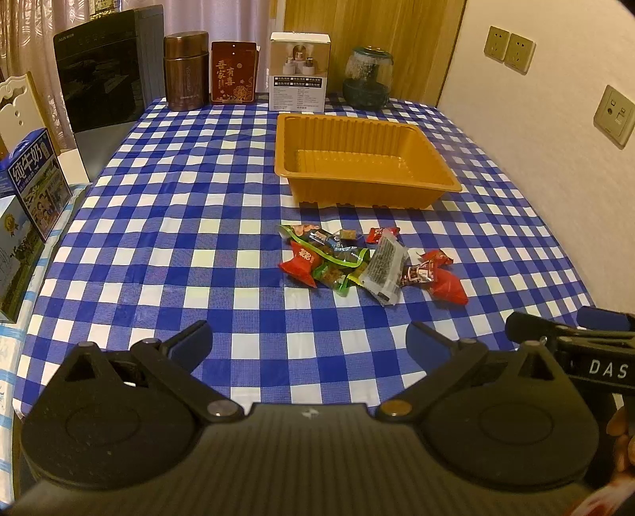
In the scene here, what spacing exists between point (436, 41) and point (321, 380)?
0.900 metres

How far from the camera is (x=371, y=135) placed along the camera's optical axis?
1.700ft

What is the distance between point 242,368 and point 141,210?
0.903 ft

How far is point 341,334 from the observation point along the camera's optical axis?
29.2 cm

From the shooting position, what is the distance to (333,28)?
608mm

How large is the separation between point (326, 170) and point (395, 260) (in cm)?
22.6

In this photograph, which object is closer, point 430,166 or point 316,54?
point 430,166

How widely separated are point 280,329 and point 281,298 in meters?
0.037

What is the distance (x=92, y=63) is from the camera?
57.6 centimetres

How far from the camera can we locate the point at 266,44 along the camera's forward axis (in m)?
1.250

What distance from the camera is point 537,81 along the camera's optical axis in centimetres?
41.5

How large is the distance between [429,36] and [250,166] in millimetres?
663

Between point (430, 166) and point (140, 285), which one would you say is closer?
point (140, 285)

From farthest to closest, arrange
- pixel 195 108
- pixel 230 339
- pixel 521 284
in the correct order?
pixel 195 108
pixel 521 284
pixel 230 339

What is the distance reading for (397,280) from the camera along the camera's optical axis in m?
0.319

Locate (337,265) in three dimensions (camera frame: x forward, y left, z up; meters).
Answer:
(0.337, -0.031, -0.017)

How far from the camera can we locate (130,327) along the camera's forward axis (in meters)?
0.262

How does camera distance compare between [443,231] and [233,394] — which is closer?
[233,394]

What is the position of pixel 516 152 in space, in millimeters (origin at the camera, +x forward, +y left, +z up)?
(532, -476, 226)

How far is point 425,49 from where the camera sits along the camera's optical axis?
0.664 metres

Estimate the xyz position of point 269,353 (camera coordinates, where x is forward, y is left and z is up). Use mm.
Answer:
(271, 39, -98)

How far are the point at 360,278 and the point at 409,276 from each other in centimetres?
6.6

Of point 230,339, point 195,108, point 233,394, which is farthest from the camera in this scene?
point 195,108
